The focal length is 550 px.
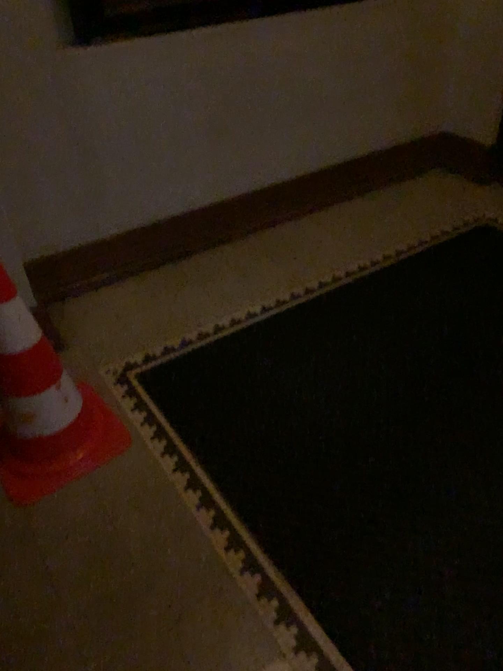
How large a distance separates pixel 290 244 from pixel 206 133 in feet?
2.22

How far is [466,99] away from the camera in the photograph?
3.16 metres

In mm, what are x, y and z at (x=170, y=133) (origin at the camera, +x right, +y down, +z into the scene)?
(-350, -849, 2420)

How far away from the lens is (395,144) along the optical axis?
10.6 ft

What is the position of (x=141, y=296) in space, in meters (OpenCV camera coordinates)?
(-0.49, -0.15, 2.51)

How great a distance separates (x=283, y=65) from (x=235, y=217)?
74 cm

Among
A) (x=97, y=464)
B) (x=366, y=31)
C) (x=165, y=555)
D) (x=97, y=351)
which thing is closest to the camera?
(x=165, y=555)

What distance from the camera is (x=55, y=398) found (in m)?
1.66

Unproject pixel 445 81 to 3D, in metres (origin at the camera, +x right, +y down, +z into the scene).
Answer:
(1.12, -1.42, 3.19)

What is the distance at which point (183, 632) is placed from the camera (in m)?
1.35

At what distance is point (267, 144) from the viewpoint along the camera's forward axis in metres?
2.75

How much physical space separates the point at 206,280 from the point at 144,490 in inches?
45.8

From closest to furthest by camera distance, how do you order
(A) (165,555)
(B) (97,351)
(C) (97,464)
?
1. (A) (165,555)
2. (C) (97,464)
3. (B) (97,351)

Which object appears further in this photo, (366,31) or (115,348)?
(366,31)

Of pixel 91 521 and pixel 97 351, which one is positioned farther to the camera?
pixel 97 351

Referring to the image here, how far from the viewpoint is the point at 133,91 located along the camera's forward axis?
224 cm

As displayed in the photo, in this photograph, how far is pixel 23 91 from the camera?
2.02 metres

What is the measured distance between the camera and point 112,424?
1895 mm

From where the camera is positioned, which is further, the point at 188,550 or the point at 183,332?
the point at 183,332

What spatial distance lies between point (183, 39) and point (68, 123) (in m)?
0.58

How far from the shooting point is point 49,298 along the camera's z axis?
2.43 m

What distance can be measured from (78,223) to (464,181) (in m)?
2.25

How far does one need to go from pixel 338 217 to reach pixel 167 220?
955 mm
